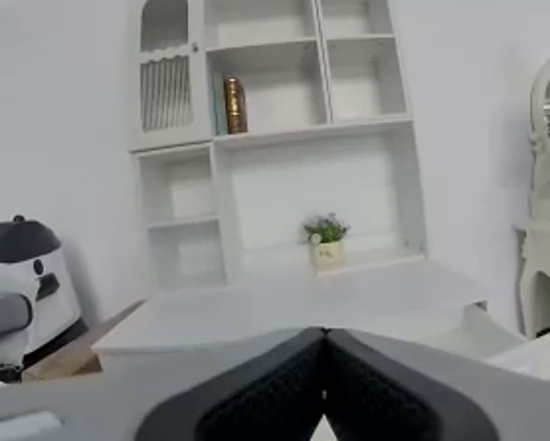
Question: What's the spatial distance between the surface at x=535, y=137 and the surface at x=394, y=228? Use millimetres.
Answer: Approximately 897 millimetres.

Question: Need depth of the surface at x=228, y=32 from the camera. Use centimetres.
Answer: It's 114.6 centimetres away.

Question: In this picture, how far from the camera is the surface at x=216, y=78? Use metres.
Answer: Estimated at 1.014 metres.

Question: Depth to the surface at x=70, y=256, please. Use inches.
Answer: Roughly 50.0 inches from the viewpoint.

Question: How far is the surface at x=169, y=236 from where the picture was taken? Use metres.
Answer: The depth is 1.201 metres.

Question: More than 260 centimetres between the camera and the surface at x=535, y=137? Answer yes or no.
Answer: No

